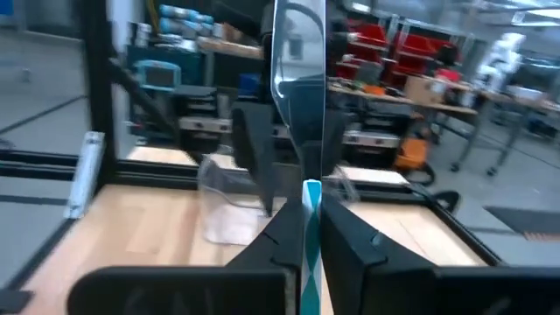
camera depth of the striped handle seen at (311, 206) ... 0.10 m
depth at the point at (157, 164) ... 0.60 m
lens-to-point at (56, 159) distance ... 0.55 m
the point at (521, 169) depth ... 3.76 m
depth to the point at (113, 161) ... 0.53 m
